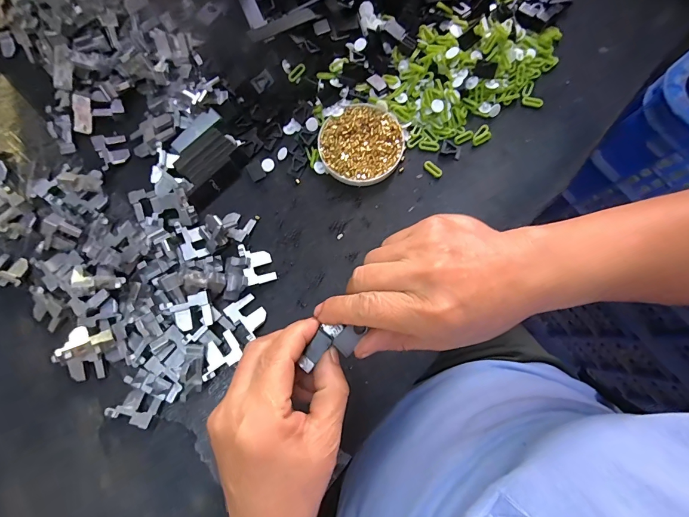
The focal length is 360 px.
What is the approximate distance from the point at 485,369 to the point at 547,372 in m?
0.068

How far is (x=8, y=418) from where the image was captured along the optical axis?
0.282 metres

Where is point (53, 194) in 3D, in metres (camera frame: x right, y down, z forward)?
(-0.266, -0.058, 0.324)

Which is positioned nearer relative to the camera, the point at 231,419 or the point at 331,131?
the point at 231,419

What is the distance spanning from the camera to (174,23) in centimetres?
32.9

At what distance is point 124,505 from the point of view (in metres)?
0.270

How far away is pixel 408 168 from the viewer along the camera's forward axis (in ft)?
1.076

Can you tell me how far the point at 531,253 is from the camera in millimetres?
200

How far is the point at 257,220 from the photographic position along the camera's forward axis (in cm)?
31.8

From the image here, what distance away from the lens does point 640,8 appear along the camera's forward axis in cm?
36.0

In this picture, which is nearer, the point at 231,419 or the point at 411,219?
the point at 231,419

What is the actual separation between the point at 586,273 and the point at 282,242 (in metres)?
0.222

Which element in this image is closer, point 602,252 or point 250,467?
point 250,467

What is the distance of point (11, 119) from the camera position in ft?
1.144

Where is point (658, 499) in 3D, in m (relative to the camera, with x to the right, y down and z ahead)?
(0.148, 0.114, 0.168)

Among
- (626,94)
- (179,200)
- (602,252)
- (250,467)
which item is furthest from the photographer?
(626,94)

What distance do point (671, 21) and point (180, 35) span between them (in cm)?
48.9

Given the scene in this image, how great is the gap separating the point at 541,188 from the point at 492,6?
17.9cm

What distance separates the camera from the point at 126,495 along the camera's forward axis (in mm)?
272

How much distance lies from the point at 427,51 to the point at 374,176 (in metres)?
0.127

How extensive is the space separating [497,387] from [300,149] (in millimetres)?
287

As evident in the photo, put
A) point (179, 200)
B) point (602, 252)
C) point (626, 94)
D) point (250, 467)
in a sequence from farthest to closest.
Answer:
point (626, 94) → point (179, 200) → point (602, 252) → point (250, 467)

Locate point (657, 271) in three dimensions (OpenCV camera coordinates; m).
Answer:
(0.181, 0.007, 0.205)
